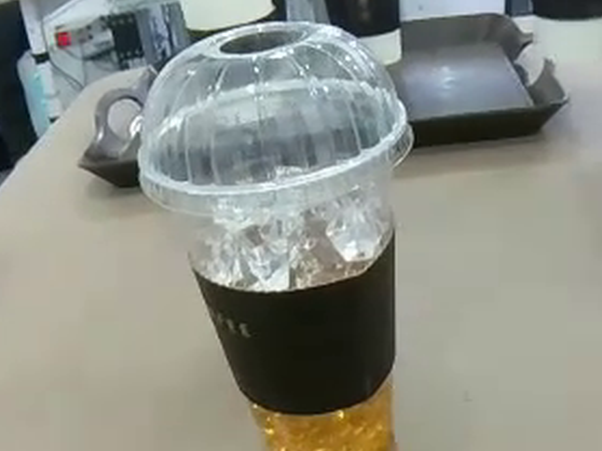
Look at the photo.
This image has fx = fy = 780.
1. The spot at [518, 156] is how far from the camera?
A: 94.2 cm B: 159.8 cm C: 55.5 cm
C
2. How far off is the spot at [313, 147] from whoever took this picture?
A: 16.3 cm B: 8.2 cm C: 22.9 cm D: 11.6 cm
C
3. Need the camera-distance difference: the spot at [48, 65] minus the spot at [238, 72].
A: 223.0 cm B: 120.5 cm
A
